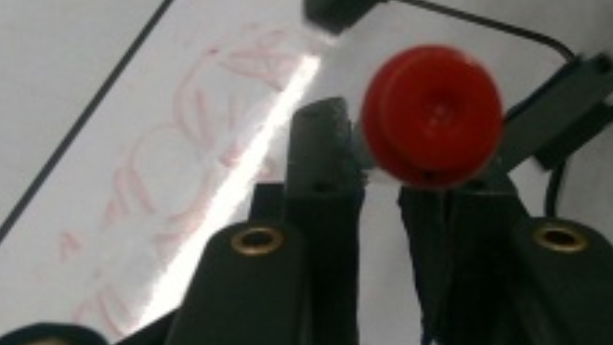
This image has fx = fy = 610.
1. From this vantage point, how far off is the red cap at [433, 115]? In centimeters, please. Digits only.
7.6
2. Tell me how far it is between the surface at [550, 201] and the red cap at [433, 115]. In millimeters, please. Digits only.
133
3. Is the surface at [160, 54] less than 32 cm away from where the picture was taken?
Yes
